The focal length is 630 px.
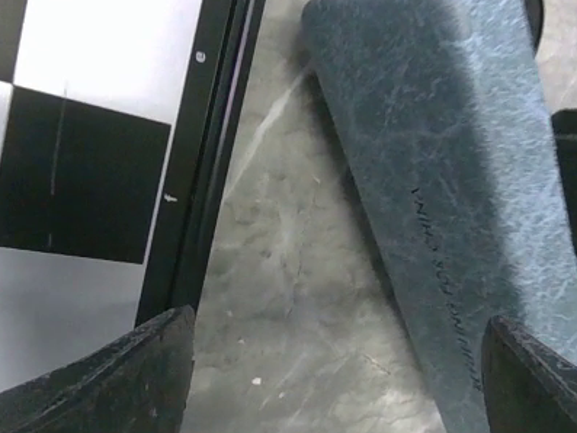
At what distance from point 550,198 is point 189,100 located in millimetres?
89

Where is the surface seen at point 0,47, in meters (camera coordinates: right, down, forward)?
(-0.060, -0.035, 0.141)

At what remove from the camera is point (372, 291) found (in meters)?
0.219

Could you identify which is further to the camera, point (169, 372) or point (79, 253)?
point (79, 253)

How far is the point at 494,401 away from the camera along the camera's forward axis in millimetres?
126

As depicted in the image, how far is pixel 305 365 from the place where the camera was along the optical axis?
0.696ft

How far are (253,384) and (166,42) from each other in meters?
0.109

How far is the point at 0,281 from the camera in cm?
14.9

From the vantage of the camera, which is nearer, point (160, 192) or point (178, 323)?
point (178, 323)

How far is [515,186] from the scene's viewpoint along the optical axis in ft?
0.434

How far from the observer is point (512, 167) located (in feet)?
0.430

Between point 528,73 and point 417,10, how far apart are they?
2.6 cm

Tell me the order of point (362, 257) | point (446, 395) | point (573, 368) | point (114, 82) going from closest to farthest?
point (573, 368) < point (114, 82) < point (446, 395) < point (362, 257)

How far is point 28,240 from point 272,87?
81 mm

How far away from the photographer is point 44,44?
0.473 ft

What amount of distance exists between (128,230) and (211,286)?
0.135ft

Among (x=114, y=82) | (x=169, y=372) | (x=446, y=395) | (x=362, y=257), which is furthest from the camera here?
(x=362, y=257)

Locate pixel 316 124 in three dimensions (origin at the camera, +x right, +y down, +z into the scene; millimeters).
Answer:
(9, -29, 199)

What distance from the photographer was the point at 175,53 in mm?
157

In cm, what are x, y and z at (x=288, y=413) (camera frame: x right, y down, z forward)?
(0.0, 6.7, 21.2)

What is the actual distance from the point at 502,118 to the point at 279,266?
0.095 metres

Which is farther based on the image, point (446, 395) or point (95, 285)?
point (446, 395)

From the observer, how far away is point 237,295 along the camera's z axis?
0.197 metres
